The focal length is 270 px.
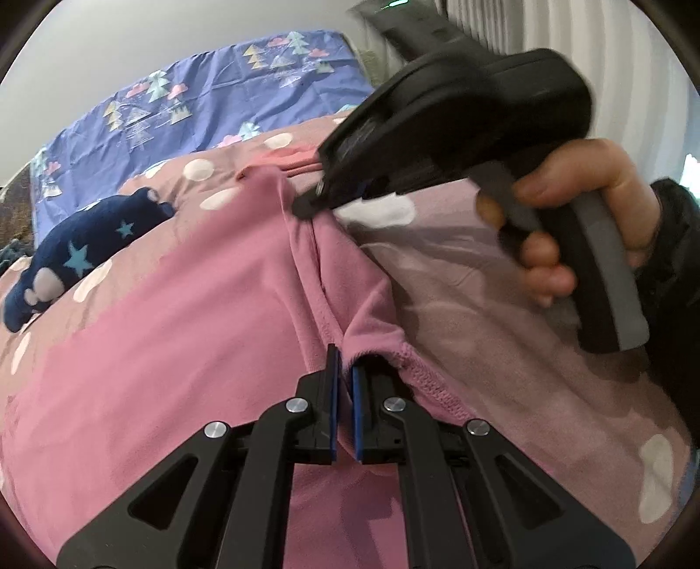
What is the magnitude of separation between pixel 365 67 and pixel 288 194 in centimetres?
116.9

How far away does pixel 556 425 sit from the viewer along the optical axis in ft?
0.307

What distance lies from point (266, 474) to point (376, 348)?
0.070 m

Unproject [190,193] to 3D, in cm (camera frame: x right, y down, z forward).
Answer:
(-31.6, -18.4, 45.3)

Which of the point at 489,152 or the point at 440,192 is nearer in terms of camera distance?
the point at 489,152

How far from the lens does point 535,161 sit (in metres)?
0.085

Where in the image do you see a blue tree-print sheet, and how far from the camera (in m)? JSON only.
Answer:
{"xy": [197, 96], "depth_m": 0.680}

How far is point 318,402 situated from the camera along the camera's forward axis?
0.276 ft

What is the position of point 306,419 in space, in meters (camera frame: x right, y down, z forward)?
(-0.013, 0.041, 0.075)

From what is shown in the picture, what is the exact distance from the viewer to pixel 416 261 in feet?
0.560

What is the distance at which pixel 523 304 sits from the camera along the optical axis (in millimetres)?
143

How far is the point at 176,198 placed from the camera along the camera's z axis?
17.70 inches

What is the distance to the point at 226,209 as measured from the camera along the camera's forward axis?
208 mm

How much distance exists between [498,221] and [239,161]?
56.8cm

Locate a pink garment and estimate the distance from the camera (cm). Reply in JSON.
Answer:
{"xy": [175, 350], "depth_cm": 13.7}

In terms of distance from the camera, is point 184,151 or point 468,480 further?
point 184,151

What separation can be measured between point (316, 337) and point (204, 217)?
20.2cm

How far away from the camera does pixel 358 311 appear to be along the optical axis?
5.47 inches

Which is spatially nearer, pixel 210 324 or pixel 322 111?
pixel 210 324
